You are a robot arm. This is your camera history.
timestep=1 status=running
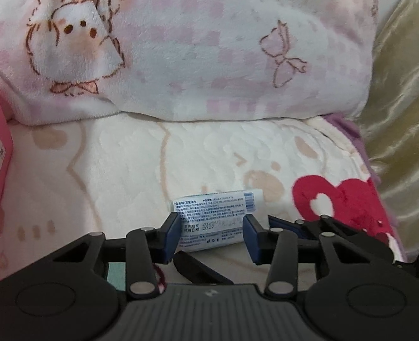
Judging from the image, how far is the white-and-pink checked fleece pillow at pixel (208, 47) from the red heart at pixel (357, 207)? 264mm
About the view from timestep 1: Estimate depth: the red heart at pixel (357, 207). 265mm
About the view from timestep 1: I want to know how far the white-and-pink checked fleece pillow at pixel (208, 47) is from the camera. 197mm
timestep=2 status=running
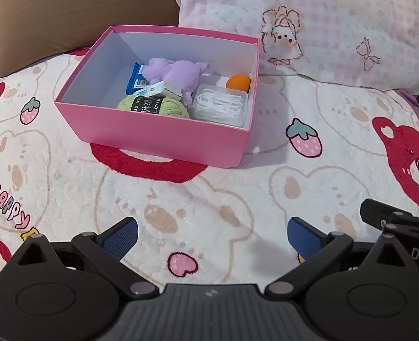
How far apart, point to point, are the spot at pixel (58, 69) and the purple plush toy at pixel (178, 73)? 344mm
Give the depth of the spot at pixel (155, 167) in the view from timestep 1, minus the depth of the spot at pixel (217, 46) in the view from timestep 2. -183mm
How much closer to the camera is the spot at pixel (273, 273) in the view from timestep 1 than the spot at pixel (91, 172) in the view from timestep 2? 278mm
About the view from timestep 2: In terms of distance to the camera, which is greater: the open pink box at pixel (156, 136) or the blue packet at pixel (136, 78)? The blue packet
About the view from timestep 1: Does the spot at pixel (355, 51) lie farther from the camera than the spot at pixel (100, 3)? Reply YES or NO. YES
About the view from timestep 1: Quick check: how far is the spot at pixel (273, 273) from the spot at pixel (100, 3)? 212mm
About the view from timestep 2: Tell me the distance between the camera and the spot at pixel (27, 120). 399mm
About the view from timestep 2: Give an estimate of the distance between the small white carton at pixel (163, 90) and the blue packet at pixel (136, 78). 120mm
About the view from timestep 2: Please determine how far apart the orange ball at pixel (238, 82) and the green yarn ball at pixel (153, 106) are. 171mm
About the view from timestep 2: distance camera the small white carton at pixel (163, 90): 336mm
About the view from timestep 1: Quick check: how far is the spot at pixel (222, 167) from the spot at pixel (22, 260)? 192mm
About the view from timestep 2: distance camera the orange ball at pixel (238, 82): 405mm
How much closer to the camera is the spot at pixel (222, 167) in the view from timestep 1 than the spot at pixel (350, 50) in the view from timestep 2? 163mm
